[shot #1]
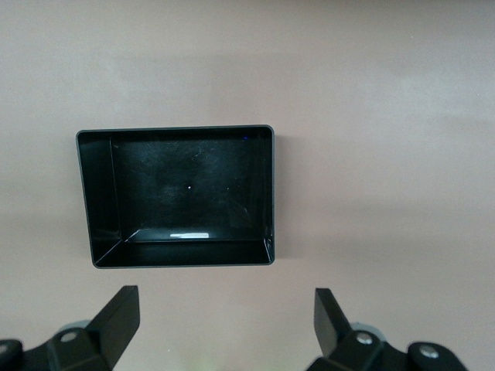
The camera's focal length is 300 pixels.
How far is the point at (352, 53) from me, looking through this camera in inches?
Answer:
21.9 inches
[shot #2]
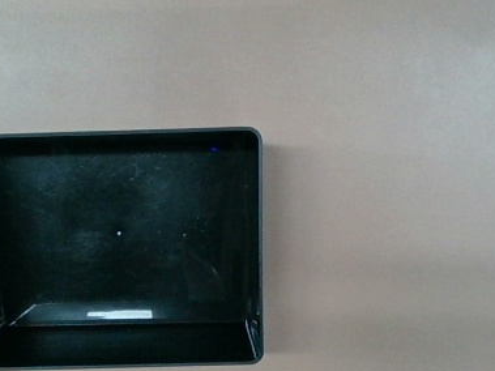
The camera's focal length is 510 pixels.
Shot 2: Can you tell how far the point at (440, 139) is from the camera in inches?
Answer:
23.7 inches
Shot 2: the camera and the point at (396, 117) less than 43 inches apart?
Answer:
Yep
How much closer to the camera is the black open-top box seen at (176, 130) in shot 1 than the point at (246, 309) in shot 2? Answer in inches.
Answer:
3.4 inches
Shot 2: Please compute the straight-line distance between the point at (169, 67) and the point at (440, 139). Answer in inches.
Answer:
12.7 inches
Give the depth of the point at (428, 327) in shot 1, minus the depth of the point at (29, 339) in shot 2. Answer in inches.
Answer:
4.4 inches
